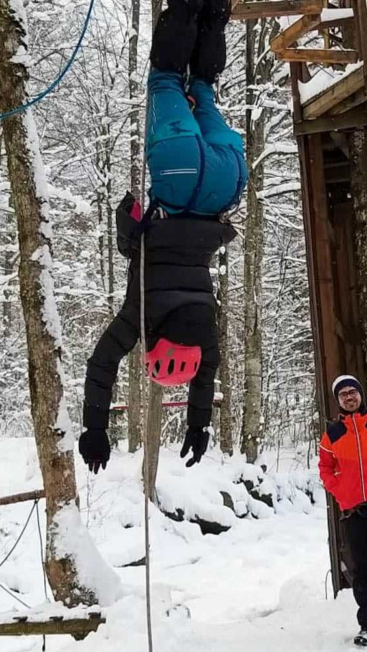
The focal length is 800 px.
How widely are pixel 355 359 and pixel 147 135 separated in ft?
19.2

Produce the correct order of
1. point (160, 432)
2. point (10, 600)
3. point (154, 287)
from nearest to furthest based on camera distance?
point (154, 287)
point (10, 600)
point (160, 432)

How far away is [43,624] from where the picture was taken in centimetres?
529

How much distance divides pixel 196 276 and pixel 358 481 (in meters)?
3.01

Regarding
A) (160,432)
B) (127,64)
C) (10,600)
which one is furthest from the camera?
(127,64)

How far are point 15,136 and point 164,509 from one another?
8.13 metres

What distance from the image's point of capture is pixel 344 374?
27.4ft

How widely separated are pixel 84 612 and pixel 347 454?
7.09ft

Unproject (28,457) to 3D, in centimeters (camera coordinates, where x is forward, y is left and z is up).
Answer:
(1413, 271, -232)

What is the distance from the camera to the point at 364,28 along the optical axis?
7247 mm

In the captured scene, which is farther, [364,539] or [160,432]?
[160,432]

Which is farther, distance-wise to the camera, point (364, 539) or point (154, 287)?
point (364, 539)

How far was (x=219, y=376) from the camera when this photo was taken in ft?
54.0

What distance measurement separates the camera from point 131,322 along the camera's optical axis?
3295 mm

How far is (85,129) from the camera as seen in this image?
19293 millimetres

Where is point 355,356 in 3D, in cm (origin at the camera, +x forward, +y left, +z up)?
(867, -189, -34)

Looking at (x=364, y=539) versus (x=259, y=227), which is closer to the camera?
(x=364, y=539)

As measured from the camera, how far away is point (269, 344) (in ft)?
69.7

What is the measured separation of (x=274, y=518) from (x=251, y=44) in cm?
916

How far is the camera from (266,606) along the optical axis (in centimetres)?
818

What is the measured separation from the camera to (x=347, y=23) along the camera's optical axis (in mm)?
8392

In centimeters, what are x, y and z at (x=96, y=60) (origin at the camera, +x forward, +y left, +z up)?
(1948, 206, 634)

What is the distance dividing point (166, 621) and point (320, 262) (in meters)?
4.00
